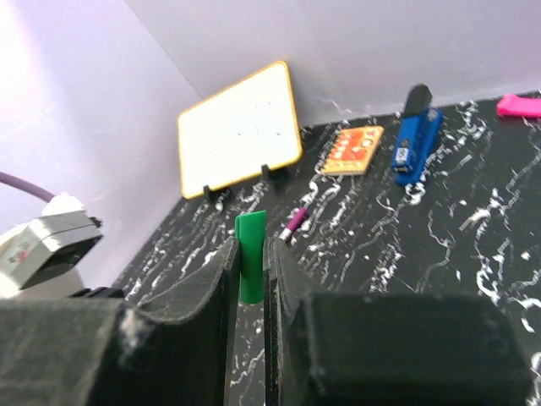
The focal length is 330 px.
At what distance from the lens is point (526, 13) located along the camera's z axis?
396mm

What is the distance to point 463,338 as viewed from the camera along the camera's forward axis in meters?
0.031

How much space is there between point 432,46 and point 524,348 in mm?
409

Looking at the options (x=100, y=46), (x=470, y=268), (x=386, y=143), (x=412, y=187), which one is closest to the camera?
(x=470, y=268)

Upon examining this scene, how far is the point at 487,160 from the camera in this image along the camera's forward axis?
399mm

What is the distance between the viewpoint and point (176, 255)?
65.1cm

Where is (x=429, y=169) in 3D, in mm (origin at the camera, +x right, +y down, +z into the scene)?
(211, -48, 439)

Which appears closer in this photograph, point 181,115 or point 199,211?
point 199,211

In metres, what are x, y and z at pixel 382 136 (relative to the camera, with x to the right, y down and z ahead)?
(0.182, -0.114, 0.543)

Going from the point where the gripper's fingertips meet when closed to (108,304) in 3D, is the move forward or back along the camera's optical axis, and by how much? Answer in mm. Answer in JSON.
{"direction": "back", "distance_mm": 116}

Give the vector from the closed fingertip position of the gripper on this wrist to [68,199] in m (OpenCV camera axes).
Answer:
(-0.133, -0.022, 0.079)

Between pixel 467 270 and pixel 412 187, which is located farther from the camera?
pixel 412 187

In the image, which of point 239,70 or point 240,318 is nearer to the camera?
point 240,318

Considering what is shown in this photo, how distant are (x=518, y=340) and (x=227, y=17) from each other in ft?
2.171

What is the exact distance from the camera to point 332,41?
55.9cm

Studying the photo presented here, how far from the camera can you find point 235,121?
26.93 inches

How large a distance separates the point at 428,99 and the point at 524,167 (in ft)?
0.521

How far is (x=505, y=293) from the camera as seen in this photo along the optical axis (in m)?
0.294

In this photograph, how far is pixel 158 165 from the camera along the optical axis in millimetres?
804

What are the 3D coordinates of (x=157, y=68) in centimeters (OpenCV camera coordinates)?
(-27.1, -32.9, 78.8)

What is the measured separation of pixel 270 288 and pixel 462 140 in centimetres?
44.9

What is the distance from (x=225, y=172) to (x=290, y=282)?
1.965 feet

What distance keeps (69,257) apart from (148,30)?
734 millimetres

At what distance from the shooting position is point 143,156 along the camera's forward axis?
777 mm

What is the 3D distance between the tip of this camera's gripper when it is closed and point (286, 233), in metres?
0.352

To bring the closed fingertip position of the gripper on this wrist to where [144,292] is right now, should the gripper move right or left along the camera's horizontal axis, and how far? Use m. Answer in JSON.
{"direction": "left", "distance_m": 0.226}

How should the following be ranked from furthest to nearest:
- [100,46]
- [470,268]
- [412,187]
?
[100,46], [412,187], [470,268]
